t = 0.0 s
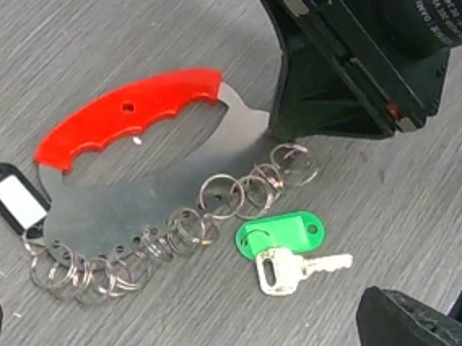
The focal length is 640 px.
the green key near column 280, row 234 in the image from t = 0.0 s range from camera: 33.6 cm
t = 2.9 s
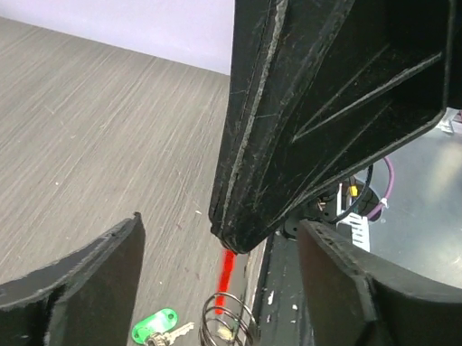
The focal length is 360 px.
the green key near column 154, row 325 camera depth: 35.6 cm
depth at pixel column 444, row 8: 8.7 cm
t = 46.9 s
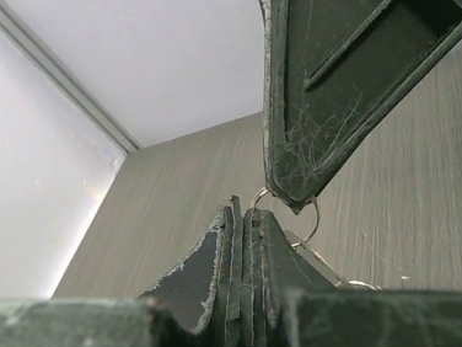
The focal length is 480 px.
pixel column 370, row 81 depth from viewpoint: 14.8 cm
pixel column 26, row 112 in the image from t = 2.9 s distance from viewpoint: 55.6 cm
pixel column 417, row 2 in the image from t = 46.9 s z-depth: 14.6 cm
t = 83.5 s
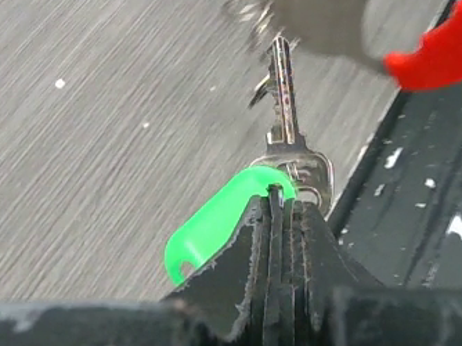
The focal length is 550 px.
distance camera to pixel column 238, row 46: 37.1 cm
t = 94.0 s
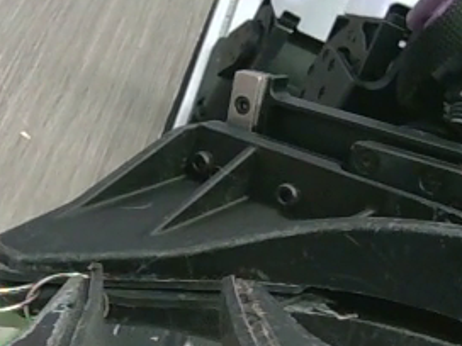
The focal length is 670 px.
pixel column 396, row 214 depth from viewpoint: 17.0 cm
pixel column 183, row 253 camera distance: 15.3 cm
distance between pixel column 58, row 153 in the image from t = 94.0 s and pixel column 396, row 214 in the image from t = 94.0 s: 37.2 cm
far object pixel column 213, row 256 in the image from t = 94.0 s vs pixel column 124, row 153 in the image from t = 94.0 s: pixel column 124, row 153 in the image from t = 94.0 s
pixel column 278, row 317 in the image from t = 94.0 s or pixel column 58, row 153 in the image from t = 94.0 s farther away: pixel column 58, row 153 in the image from t = 94.0 s
